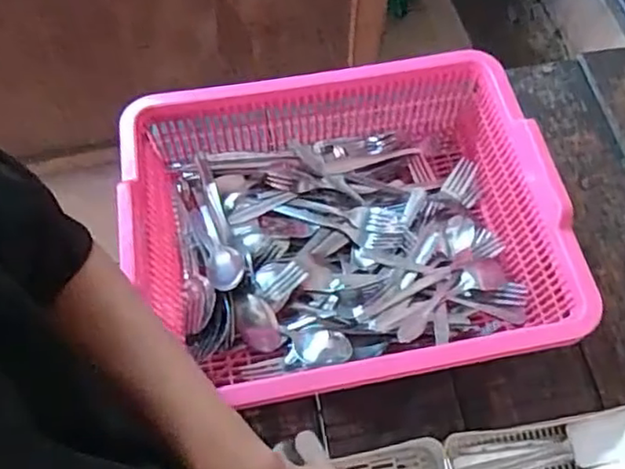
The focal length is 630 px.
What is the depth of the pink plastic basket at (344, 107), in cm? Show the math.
Edges: (121, 267), (563, 180)
Real size ≈ 44.4 cm
Apparent size = √((563 − 121)² + (267 − 180)²) = 450 px
Depth = focal length × real size / apparent size = 630 × 44.4 / 450 = 62.2 cm
